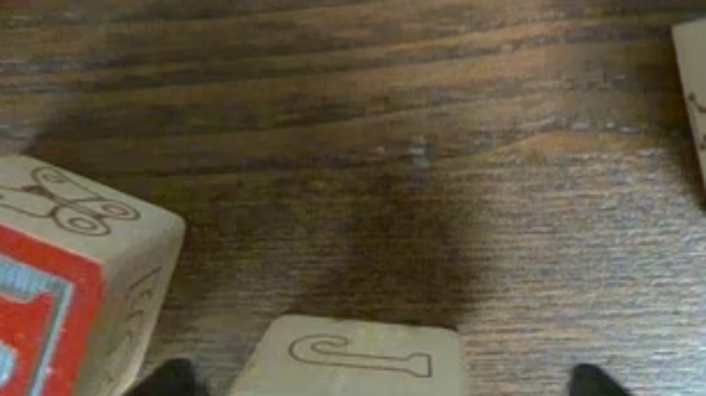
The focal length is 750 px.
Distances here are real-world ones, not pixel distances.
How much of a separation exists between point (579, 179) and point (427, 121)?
2.5 centimetres

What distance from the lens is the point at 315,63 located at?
0.380ft

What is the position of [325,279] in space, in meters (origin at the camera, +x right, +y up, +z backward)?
(-0.004, -0.012, -0.121)

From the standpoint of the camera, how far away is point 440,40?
0.114 meters

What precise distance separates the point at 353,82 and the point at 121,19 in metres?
0.038

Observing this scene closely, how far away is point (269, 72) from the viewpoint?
11.7 centimetres

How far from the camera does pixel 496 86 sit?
114mm

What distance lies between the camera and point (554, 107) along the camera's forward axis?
0.114m

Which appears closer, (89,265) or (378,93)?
(89,265)

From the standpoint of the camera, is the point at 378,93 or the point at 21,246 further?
the point at 378,93

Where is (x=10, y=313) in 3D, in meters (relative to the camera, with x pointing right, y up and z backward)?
(-0.041, -0.014, -0.092)

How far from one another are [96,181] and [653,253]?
0.290 ft

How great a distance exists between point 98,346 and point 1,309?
1.2 cm

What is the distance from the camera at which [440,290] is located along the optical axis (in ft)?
0.392

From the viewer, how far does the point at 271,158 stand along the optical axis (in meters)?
0.119

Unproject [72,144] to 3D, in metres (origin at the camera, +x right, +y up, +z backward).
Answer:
(-0.045, 0.009, -0.121)

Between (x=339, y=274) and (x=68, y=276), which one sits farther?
(x=339, y=274)

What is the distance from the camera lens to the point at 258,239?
0.395ft

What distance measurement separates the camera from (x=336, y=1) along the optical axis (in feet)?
0.375

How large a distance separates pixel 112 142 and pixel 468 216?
0.189 ft

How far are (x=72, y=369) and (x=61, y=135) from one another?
0.043 metres
